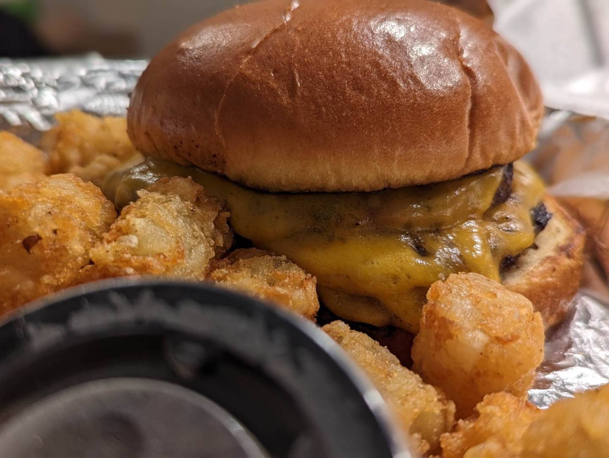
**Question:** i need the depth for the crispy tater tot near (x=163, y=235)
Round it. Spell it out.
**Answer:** Seven inches.

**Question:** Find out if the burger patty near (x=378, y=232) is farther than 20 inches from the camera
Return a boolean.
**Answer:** False

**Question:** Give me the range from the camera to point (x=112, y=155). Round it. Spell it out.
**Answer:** Ten inches.

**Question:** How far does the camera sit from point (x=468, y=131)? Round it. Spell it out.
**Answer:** Seven inches.

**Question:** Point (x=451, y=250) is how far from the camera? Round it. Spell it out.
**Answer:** Eight inches.

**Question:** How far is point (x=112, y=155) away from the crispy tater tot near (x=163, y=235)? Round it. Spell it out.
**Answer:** Three inches.

